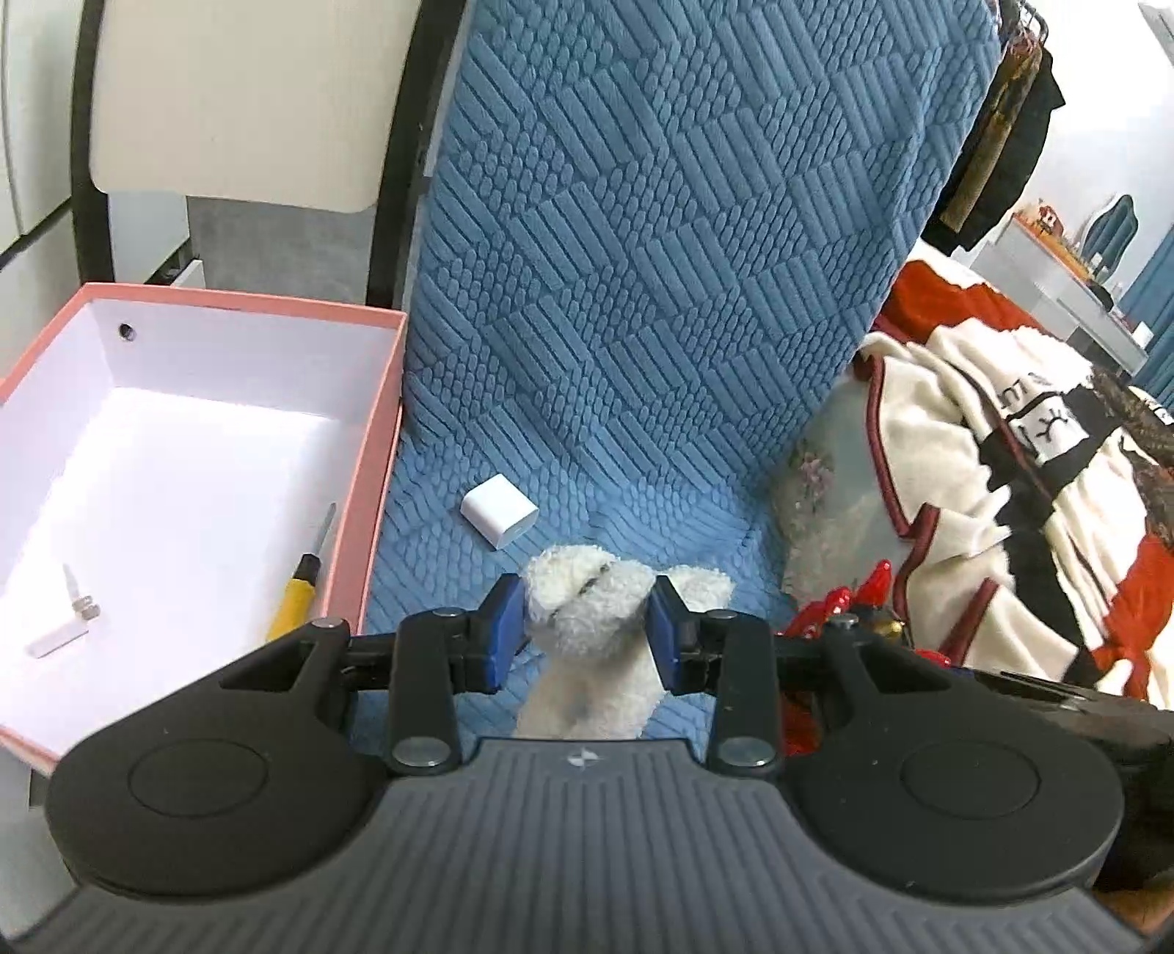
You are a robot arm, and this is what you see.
Q1. Which is closer to the camera if you compare the white plush toy and the white charger block at <495, 505>?
A1. Going with the white plush toy.

Q2. I'm wondering whether the white charger block at <495, 505> is less wide than 0.08 m.
A2. yes

Q3. Report the point-to-point distance between the yellow-handled screwdriver at <299, 591> and the white plush toy at <596, 687>.
A3. Looks like 0.26 m.

